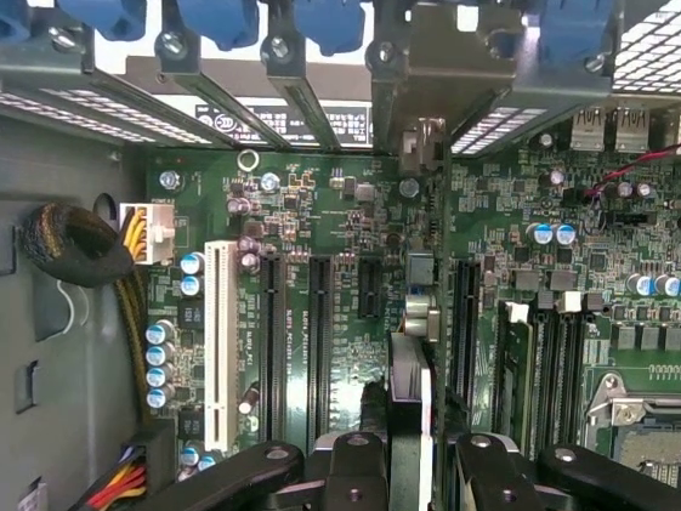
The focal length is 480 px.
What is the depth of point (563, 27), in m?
0.081
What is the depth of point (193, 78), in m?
0.096
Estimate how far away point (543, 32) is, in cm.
8.2
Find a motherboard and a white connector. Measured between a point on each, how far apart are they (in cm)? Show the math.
Motherboard: at (608, 319), depth ≈ 20.9 cm
White connector: at (220, 253), depth ≈ 19.1 cm
Difference across the image ≈ 16.7 cm
Depth difference = 20.9 − 19.1 = 1.8 cm
Distance = √(difference across the image² + depth difference²) = √(16.7² + 1.8²) = 16.8 cm
